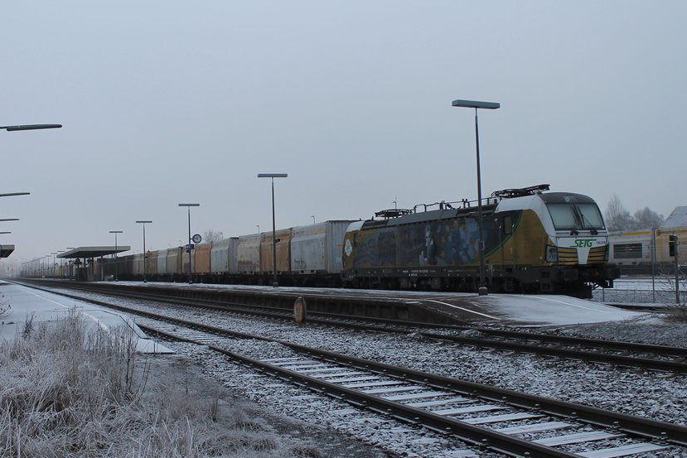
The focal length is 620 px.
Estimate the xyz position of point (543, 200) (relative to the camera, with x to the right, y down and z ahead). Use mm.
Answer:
(6570, -921, 20558)

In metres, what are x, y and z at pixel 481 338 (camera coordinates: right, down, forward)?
(3.15, 2.49, 14.20)

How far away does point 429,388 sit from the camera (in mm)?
8984

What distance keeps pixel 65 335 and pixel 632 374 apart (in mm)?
8533

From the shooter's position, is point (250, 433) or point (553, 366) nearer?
point (250, 433)

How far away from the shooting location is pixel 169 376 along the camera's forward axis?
387 inches

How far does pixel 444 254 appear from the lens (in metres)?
25.1

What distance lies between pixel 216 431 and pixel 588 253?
17441 millimetres

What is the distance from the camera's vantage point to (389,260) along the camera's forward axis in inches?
1141

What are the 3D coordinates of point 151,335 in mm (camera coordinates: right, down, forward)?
(-5341, 2974, 17149)

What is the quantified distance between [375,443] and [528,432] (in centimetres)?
160

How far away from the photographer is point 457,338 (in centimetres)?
1379

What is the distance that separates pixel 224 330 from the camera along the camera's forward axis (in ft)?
57.4

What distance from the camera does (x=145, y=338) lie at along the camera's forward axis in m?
15.4

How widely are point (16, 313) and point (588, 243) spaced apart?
2046 cm

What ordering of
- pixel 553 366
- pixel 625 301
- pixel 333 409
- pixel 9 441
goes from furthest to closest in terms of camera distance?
1. pixel 625 301
2. pixel 553 366
3. pixel 333 409
4. pixel 9 441

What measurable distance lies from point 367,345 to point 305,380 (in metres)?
4.66

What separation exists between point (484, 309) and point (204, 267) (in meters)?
39.8

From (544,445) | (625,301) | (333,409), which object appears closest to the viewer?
(544,445)

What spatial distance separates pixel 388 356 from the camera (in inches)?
485

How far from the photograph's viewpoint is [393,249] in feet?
94.1

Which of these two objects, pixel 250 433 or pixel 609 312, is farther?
pixel 609 312

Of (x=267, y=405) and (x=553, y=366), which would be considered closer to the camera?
(x=267, y=405)
